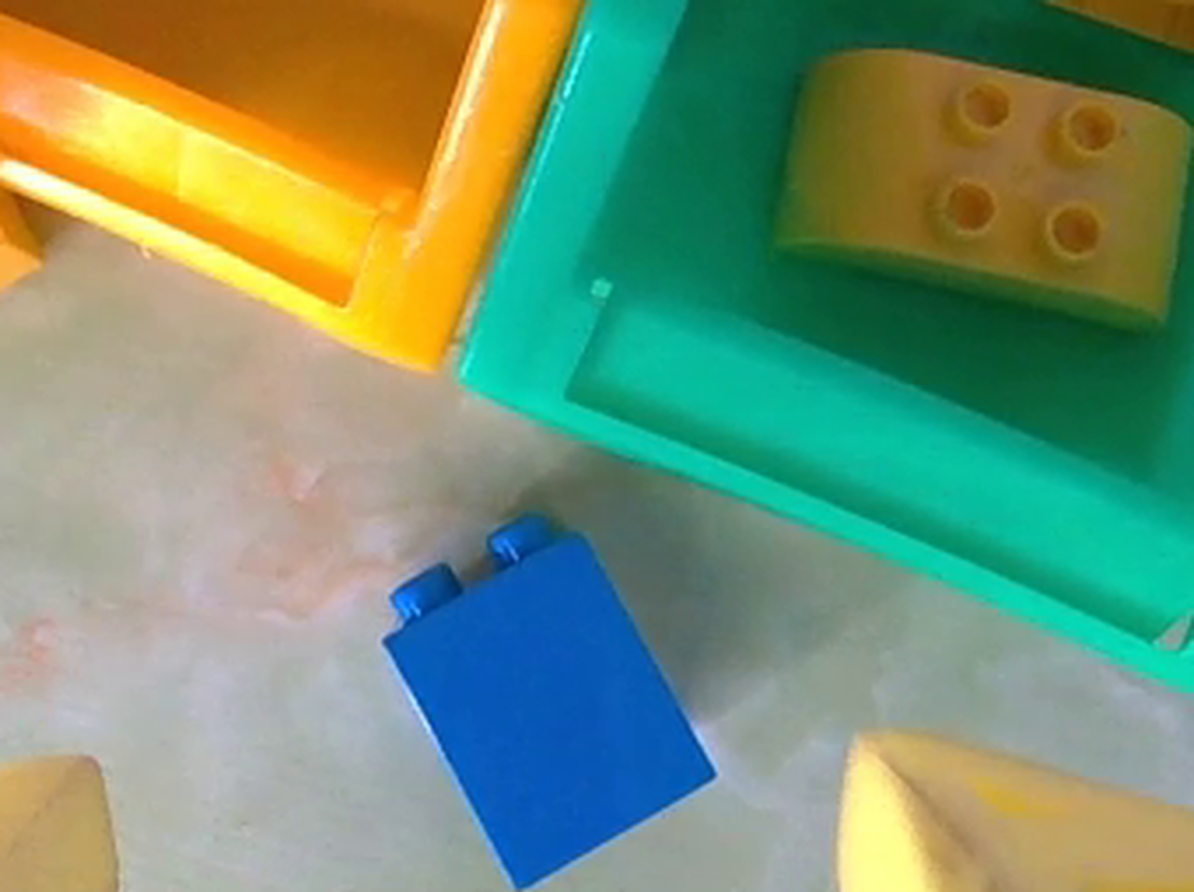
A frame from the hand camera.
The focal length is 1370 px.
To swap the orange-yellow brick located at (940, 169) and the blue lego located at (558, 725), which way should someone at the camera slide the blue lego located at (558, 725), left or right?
right

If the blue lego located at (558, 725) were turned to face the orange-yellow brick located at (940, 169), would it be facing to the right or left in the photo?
right

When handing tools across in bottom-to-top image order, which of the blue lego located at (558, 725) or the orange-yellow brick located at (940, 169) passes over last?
the orange-yellow brick

